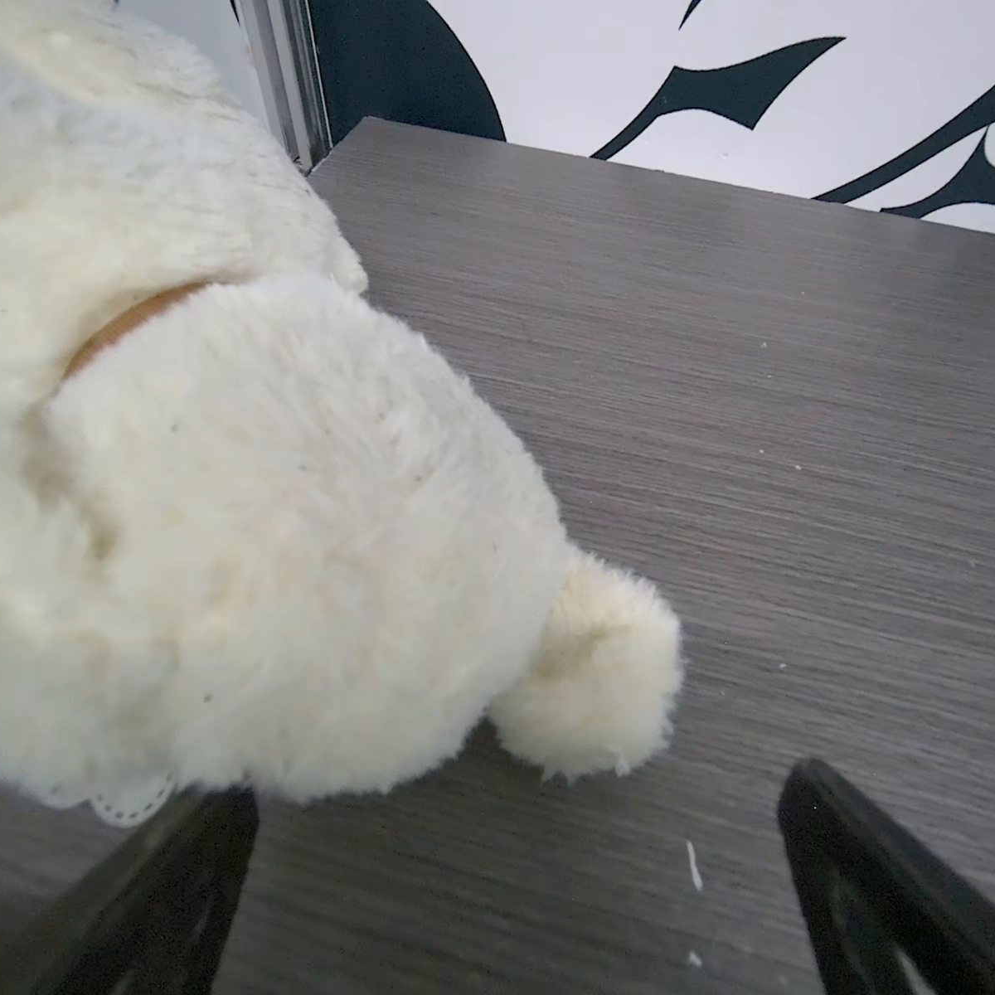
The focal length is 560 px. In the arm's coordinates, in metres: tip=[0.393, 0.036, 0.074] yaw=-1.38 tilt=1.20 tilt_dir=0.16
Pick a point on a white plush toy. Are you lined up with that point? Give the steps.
White plush toy: pixel (163, 512)
Where the gripper would land, going straight down: (487, 866)
Offset right in the picture ≈ -0.053 m
Offset up in the picture ≈ 0.027 m
Picture right, in the arm's axes = (cos(yaw), sin(yaw)) = (cos(-1.38), sin(-1.38)) = (0.190, -0.982)
Picture up, in the arm's axes = (-sin(yaw), cos(yaw)) = (0.982, 0.190)
Move = offset right × picture right + offset up × picture up = -0.053 × (0.190, -0.982) + 0.027 × (0.982, 0.190) = (0.016, 0.057) m
New position = tip + move = (0.393, 0.036) + (0.016, 0.057) = (0.409, 0.093) m
Distance to move = √(0.016² + 0.057²) = 0.059 m
Lined up (within 0.02 m)? 0.059 ≥ 0.02, so no
